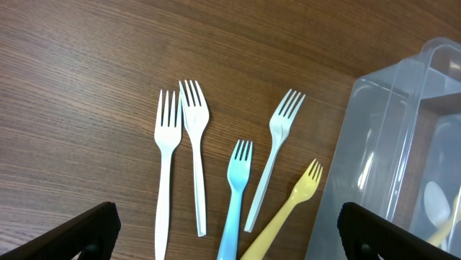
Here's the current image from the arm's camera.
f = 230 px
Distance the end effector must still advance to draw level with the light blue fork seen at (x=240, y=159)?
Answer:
roughly 5.9 in
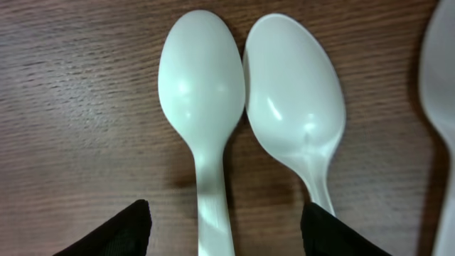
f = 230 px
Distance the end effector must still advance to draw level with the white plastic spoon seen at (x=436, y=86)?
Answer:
roughly 0.7 in
